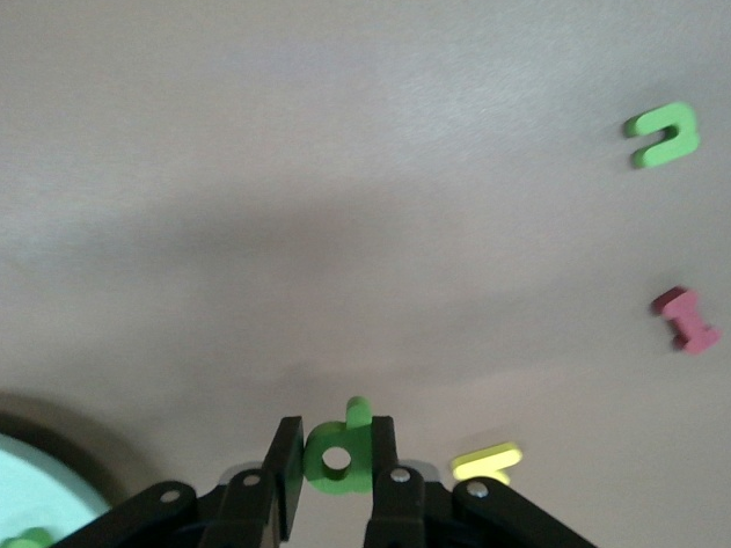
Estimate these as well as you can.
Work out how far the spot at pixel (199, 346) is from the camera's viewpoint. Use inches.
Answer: 8.6 inches.
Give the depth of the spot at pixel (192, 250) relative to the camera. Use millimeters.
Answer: 208 millimeters.
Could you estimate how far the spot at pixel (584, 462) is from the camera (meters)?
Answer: 0.237 meters.
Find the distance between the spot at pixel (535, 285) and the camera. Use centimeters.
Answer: 21.4 centimeters.
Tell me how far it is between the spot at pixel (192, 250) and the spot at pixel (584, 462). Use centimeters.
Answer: 22.9 centimeters.
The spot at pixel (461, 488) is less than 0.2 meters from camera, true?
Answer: Yes.
